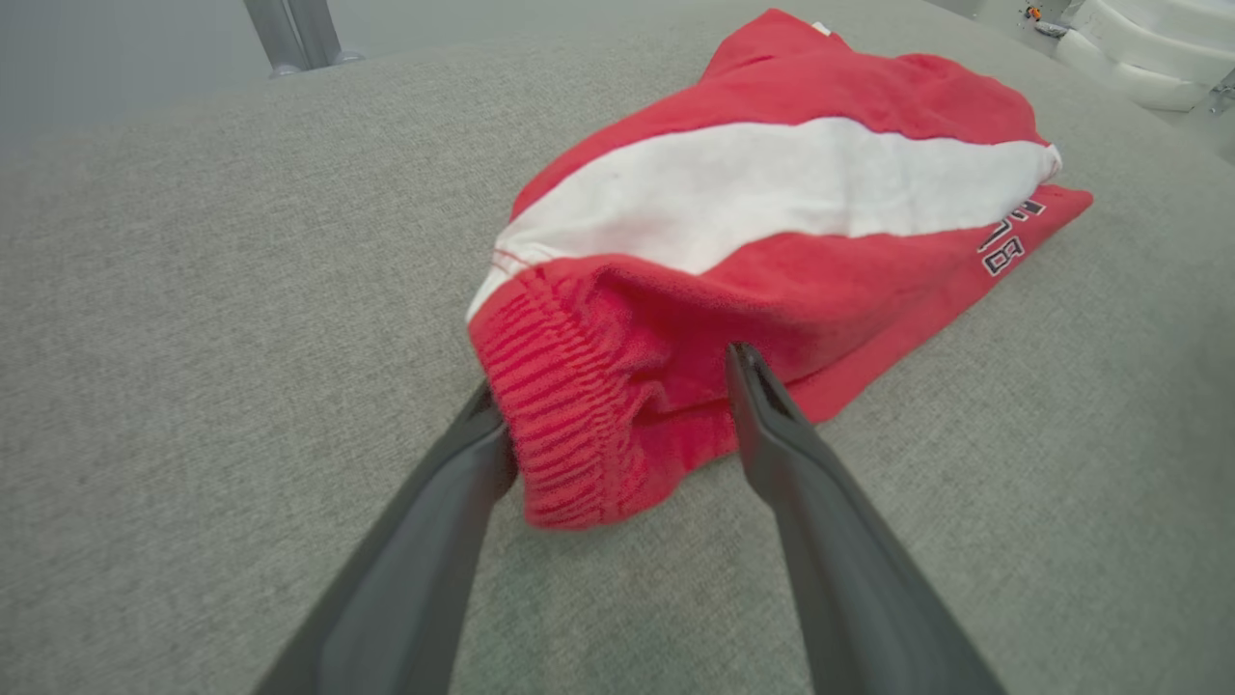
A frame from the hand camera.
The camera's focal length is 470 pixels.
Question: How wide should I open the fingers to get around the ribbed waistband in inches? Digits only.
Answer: 0.9

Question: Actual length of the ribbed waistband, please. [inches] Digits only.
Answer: 2.1

